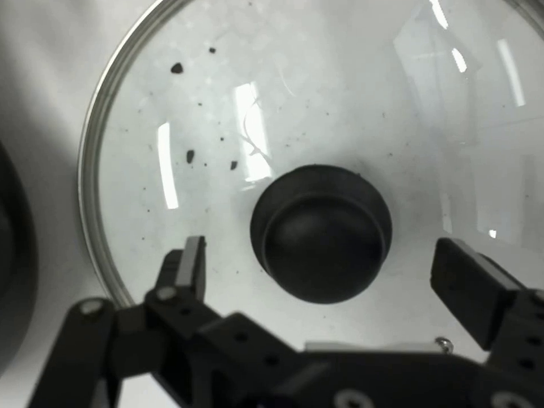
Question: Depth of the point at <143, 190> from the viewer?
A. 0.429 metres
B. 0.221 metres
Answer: B

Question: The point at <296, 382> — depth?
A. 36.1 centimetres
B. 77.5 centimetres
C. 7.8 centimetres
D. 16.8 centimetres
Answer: C

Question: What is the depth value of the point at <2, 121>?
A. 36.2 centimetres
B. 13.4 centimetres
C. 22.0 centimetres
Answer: C

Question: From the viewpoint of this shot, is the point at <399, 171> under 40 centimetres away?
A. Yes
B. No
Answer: A

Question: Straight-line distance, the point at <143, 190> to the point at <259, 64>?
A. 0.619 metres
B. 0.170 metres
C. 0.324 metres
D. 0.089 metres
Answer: D

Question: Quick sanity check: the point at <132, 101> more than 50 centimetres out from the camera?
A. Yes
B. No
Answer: B

